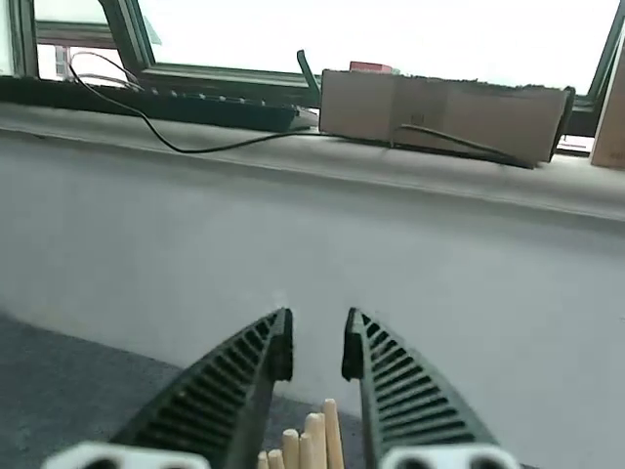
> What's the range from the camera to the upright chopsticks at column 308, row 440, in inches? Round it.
6 in
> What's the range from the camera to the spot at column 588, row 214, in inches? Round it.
13 in
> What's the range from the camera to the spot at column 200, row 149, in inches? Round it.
16 in
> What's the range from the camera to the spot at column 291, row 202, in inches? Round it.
17 in
